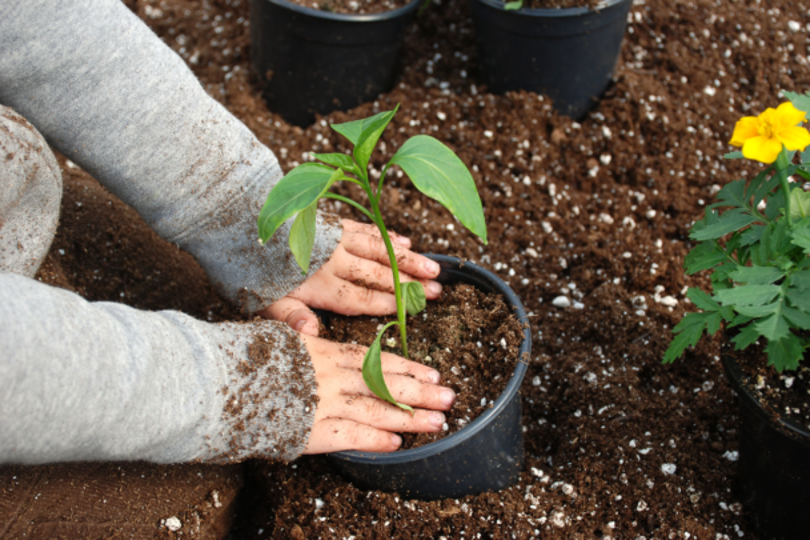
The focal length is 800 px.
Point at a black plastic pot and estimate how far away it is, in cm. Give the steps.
Location: (465, 447)
Endpoints: (422, 498), (516, 298)
Apparent size = √((516 - 422)² + (498 - 298)²) = 221 px
Actual size ≈ 17.6 cm
Distance = focal length × actual size / apparent size = 800 × 17.6 / 221 = 63.7 cm
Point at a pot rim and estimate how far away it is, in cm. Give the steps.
Location: (484, 416)
Endpoints: (409, 462), (513, 291)
Apparent size = √((513 - 409)² + (462 - 291)²) = 200 px
Actual size ≈ 15.1 cm
Distance = focal length × actual size / apparent size = 800 × 15.1 / 200 = 60.4 cm
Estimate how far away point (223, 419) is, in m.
0.59
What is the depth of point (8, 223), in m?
0.62
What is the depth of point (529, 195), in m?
0.93
